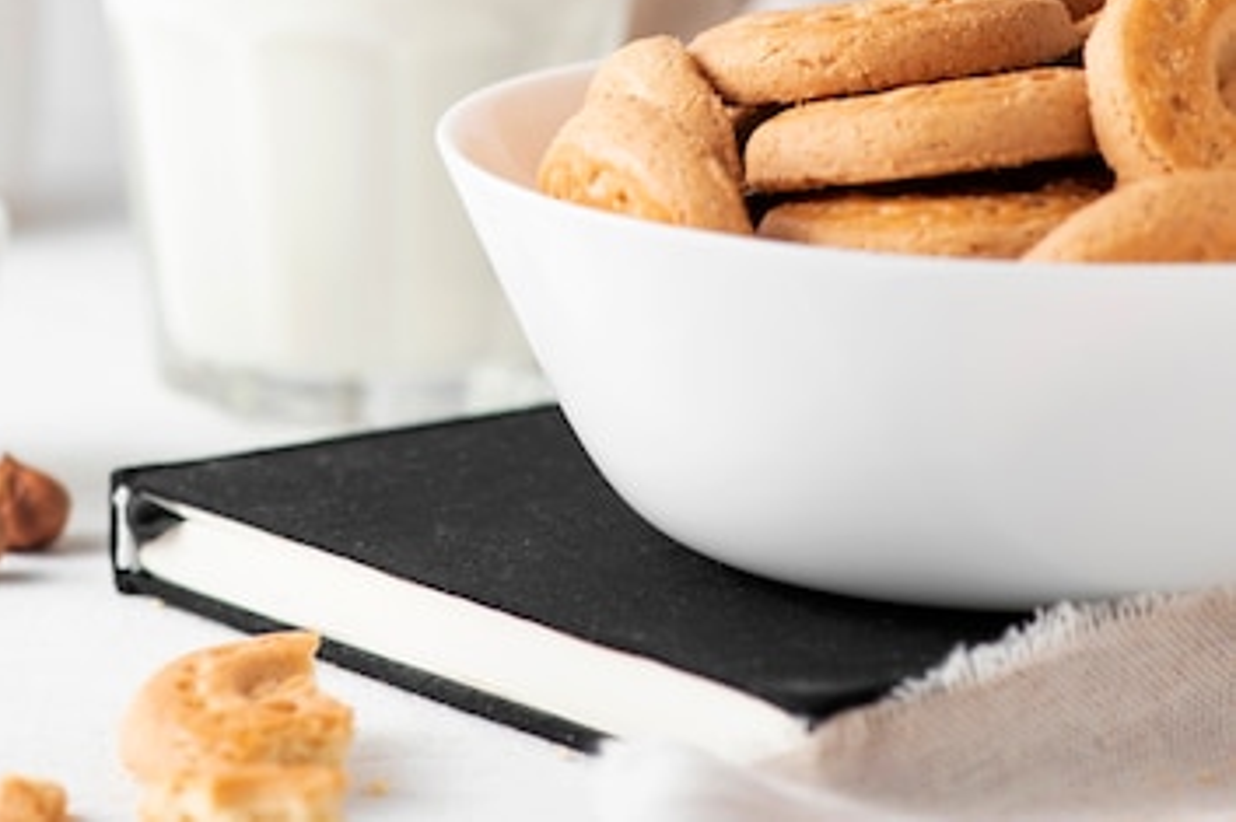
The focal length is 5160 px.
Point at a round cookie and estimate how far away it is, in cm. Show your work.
Location: (884, 40)
Edge pixels: (698, 61), (1069, 19)
Span in the image = sqrt((1069 - 698)^2 + (61 - 19)^2) = 373 px
True span: about 4.9 cm
Depth = focal length * true span / span in the image = 5160 * 4.9 / 373 = 67.8 cm
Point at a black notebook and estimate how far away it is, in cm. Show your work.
Location: (512, 582)
Edge pixels: (113, 491), (1003, 631)
Span in the image = sqrt((1003 - 113)^2 + (631 - 491)^2) = 901 px
True span: about 12.2 cm
Depth = focal length * true span / span in the image = 5160 * 12.2 / 901 = 69.9 cm
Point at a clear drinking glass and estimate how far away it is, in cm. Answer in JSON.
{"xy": [348, 36], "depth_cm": 86.3}
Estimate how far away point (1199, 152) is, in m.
0.665
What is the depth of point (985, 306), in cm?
64.8
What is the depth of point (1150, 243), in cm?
65.1
